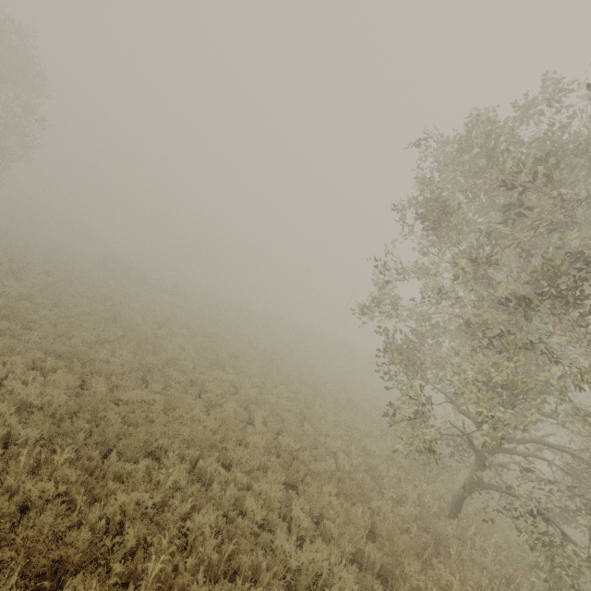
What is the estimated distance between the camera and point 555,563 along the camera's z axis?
17.5 ft

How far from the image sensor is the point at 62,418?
6.57 m

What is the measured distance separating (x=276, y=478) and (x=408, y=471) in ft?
18.0

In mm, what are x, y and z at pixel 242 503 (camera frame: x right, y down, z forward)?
(-1098, 4305, 6109)

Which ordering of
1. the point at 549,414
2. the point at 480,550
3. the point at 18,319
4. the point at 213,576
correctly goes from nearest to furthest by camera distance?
the point at 213,576, the point at 480,550, the point at 549,414, the point at 18,319

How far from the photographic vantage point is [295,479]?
770 centimetres

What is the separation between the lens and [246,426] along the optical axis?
9844 millimetres

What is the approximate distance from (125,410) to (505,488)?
9.65 m

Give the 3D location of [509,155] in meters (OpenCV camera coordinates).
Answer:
(4.88, -3.19, 6.75)

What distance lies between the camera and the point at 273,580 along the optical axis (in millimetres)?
4633

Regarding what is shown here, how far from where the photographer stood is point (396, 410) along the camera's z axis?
6977 millimetres

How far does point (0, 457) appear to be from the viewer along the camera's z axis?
16.6 ft

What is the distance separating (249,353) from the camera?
18219mm

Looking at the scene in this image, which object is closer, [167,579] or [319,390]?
[167,579]

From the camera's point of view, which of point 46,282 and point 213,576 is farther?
point 46,282

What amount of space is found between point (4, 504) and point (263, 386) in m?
10.2

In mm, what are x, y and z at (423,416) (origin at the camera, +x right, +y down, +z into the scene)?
(2916, 2748, 6738)

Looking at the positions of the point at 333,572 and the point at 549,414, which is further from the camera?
the point at 549,414

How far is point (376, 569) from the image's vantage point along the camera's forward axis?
5.63 metres

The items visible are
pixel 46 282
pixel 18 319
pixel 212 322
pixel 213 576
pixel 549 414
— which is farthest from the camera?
pixel 212 322

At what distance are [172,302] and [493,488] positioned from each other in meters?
26.0

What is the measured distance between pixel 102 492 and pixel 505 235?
9511 millimetres
